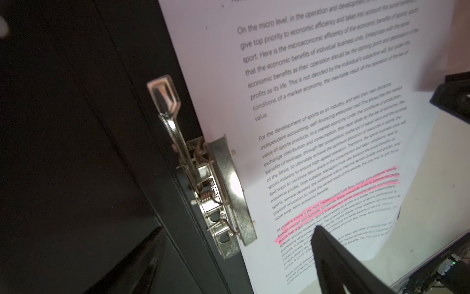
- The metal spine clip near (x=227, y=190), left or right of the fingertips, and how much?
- 0.4 centimetres to the left.
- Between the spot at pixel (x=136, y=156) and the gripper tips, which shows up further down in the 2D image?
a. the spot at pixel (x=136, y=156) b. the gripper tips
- b
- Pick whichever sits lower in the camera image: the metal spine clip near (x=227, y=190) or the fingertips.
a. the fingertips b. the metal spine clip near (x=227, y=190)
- a
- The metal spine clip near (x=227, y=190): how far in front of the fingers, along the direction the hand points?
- 0.7 centimetres.
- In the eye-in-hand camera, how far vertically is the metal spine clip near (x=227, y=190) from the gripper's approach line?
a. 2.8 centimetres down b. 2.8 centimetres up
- b
